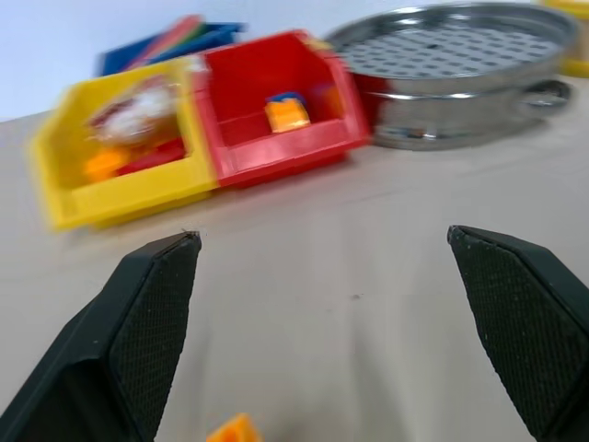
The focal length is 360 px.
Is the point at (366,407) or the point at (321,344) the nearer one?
point at (366,407)
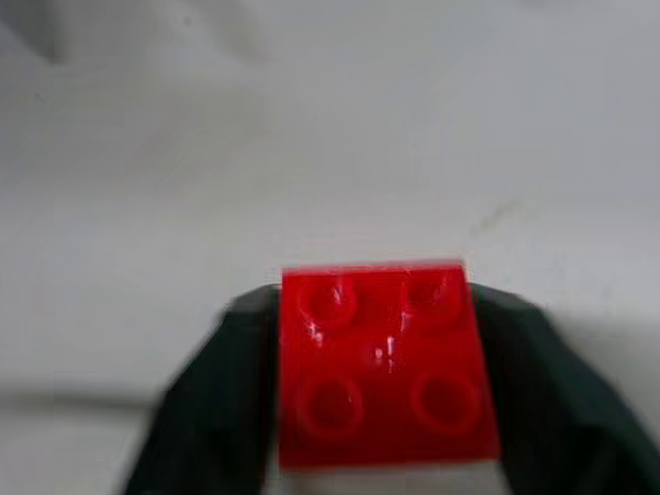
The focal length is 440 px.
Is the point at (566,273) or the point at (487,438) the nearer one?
point at (487,438)
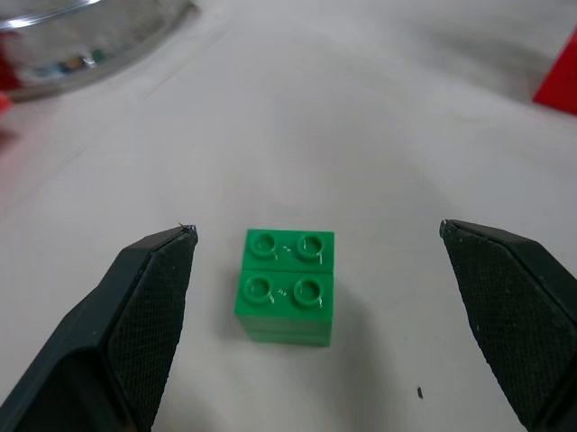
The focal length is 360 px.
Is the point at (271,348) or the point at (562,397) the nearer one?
point at (562,397)
